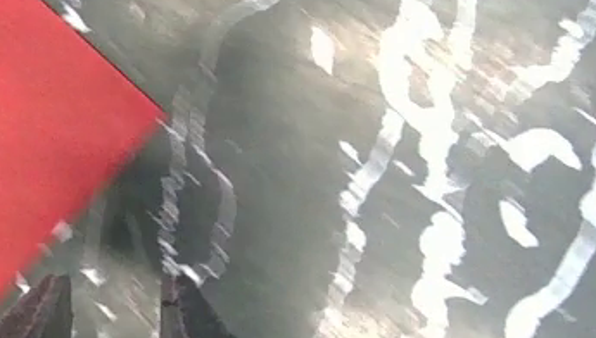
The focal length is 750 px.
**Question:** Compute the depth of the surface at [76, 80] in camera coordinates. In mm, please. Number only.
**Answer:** 195

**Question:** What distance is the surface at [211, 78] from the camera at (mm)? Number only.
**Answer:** 199

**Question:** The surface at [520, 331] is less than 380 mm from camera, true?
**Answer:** Yes

